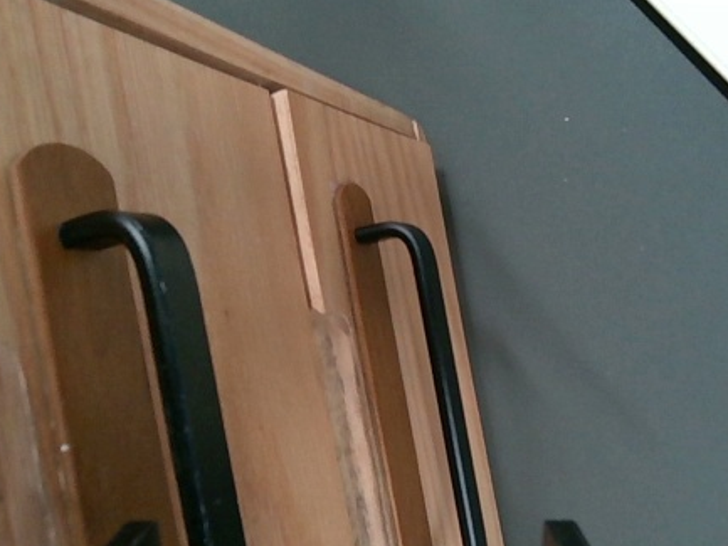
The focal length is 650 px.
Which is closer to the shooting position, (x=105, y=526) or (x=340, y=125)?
(x=105, y=526)

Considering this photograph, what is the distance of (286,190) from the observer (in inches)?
10.33

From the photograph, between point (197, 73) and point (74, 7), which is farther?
point (197, 73)

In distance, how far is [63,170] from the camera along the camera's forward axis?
0.17m

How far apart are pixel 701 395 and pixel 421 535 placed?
0.17 m

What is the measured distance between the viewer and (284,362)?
0.778 feet

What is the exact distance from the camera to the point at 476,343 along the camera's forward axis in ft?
1.33

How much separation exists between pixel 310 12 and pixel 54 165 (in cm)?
32.3

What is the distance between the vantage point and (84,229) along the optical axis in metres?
0.17

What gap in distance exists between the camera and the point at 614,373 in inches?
14.37

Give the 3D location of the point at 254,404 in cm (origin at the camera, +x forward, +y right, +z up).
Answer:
(21.8, -3.7, -4.4)

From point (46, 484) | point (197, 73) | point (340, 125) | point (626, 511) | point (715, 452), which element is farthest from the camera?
point (626, 511)

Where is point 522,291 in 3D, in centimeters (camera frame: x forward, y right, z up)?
(39.0, 9.6, -1.2)

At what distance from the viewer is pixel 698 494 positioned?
1.130 ft

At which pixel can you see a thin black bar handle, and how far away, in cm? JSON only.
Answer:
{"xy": [185, 410], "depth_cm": 15.2}

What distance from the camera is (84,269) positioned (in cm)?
17.1

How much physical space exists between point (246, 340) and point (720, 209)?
26.3cm
